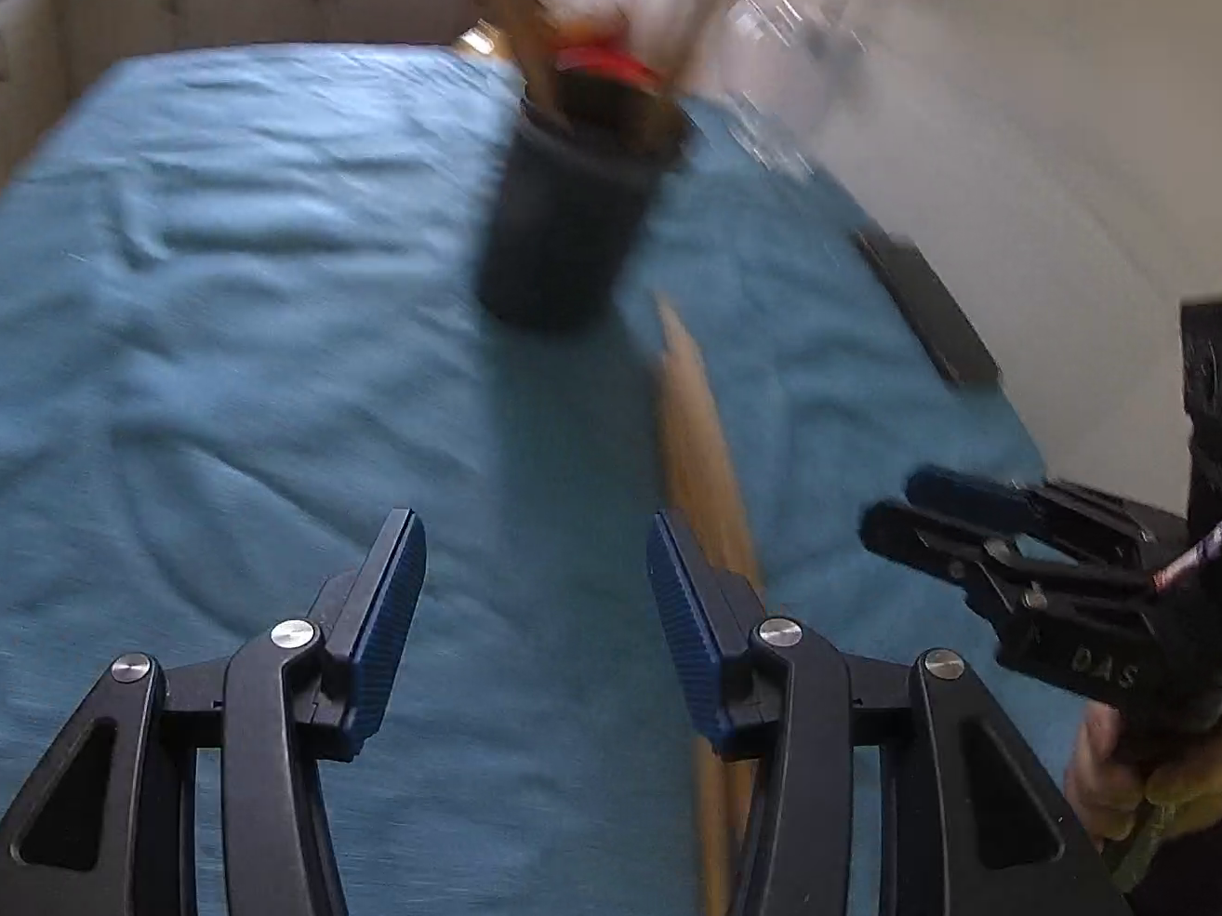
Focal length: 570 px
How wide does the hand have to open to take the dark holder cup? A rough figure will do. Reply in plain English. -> The real-world width of the dark holder cup is close to 57 mm.
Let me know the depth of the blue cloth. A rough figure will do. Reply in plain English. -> The blue cloth has a depth from the camera of 210 mm.
